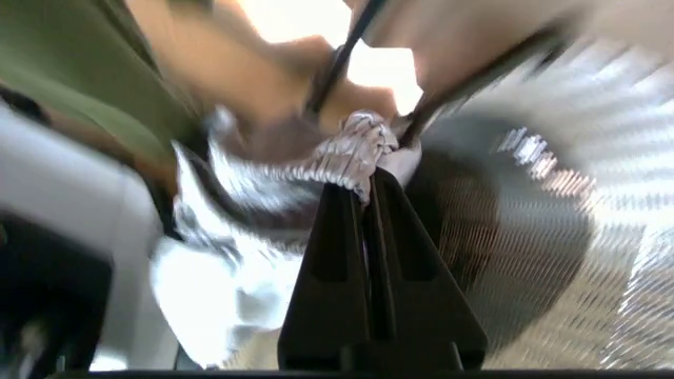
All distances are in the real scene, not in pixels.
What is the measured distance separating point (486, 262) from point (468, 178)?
0.157m

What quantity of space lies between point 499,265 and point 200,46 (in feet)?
2.165

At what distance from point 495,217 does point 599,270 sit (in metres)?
0.186

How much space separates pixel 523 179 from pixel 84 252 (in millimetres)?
638

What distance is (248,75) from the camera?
64.6cm

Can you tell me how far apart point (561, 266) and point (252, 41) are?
0.651m

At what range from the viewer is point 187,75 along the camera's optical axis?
631 mm

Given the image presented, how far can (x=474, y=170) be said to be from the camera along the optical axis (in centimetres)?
61.9

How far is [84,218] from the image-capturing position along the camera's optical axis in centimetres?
39.0

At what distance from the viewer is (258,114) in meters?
0.672

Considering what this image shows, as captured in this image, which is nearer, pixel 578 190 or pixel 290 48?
pixel 578 190

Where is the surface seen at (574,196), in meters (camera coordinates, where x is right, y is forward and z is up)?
(0.360, 0.510, -0.007)

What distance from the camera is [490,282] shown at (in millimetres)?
575

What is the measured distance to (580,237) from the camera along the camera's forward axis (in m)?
0.499

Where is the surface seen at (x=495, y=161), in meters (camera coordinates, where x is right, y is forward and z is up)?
(0.275, 0.585, 0.051)

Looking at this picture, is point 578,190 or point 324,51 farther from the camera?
point 324,51

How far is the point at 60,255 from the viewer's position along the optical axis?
0.380 metres

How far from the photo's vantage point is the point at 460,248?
0.655 m

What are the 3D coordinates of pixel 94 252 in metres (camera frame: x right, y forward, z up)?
(-0.282, 0.395, -0.071)

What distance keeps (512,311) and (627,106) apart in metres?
0.314

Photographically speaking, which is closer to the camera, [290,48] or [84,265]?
[84,265]
